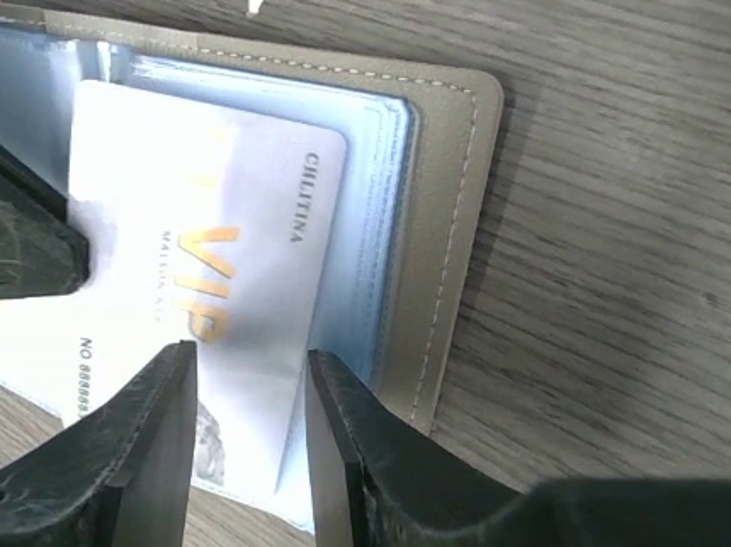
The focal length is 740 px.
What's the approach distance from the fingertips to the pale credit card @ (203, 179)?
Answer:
2.9 centimeters.
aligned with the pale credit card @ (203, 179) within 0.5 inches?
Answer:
No.
